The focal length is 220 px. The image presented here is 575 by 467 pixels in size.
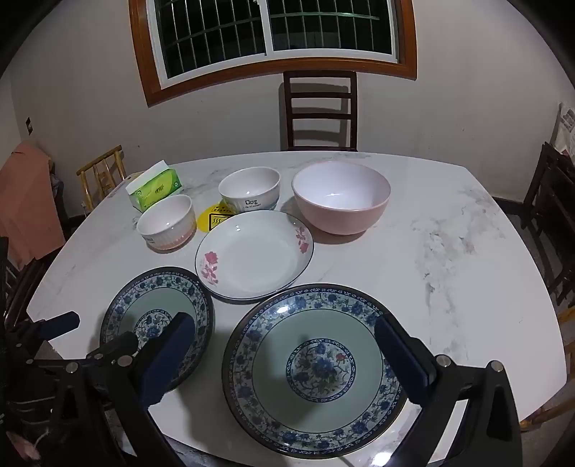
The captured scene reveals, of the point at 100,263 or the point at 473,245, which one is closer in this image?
the point at 473,245

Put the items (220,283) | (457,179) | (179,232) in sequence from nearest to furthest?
(220,283), (179,232), (457,179)

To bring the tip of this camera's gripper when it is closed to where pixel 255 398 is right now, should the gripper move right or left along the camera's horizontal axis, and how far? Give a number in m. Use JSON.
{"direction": "left", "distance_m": 0.030}

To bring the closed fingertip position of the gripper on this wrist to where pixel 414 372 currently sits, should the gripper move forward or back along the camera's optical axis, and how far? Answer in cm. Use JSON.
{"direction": "back", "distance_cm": 6.5}

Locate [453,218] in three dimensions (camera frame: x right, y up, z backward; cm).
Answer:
(34.8, 6.0, -35.2)

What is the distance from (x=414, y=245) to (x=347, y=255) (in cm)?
12.0

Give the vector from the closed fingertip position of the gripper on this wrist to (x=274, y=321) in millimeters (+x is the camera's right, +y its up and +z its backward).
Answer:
(-12, -48, -118)

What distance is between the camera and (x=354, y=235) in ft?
1.142

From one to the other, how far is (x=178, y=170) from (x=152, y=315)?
55.2cm

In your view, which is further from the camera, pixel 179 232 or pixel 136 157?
pixel 136 157

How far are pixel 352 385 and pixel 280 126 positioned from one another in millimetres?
1208

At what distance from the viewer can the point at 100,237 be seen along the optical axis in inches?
17.45

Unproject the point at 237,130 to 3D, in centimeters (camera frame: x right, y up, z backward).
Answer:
(-26.4, 66.7, -110.0)

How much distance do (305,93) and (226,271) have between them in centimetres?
95.4

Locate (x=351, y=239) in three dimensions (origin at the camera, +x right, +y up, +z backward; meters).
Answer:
(0.108, 0.015, -0.343)

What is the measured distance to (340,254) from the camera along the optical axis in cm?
32.2

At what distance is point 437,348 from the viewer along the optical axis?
0.199 m

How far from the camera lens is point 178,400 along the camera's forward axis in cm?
19.1

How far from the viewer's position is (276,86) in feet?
2.992

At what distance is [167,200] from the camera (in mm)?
388

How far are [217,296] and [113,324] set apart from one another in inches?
7.18

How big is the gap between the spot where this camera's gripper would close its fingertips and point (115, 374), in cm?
9.9

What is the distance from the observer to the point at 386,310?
226 mm

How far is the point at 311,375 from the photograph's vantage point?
0.666 ft

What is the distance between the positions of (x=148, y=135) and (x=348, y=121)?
1231mm

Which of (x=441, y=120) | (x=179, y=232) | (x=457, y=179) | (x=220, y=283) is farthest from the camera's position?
(x=441, y=120)

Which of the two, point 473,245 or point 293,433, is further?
point 473,245
